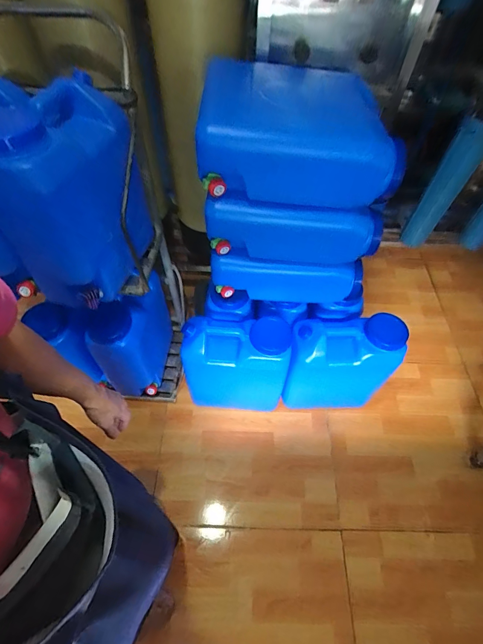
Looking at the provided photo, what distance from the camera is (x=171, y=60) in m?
1.038

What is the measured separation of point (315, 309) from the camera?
1.135 metres

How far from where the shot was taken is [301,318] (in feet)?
3.802

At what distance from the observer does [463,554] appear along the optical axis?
111.4cm

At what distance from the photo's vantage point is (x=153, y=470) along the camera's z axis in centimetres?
124.6

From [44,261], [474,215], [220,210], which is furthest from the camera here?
[474,215]

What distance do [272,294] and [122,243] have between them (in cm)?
46.7

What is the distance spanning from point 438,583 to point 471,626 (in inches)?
4.66

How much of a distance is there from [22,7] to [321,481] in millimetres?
1529

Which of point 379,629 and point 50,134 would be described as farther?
point 379,629

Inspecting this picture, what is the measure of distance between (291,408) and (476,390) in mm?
851

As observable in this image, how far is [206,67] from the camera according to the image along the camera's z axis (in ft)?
2.894

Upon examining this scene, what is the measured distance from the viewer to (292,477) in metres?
1.220

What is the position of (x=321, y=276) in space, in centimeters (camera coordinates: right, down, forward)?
(23.4, -13.4, 100.1)

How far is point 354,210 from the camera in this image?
32.26 inches

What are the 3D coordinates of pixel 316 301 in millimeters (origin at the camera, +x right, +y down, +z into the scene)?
(240, -65, 1095)

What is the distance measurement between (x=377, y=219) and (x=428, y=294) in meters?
1.112

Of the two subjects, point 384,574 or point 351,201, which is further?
point 384,574

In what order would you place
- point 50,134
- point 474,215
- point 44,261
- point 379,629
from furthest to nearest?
point 474,215 > point 379,629 > point 44,261 > point 50,134

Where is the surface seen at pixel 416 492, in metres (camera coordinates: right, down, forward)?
(0.630, 0.615, 1.231)

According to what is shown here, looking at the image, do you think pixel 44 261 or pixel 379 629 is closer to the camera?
pixel 44 261

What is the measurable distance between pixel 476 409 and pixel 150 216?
4.929 feet

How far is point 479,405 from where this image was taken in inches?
57.60
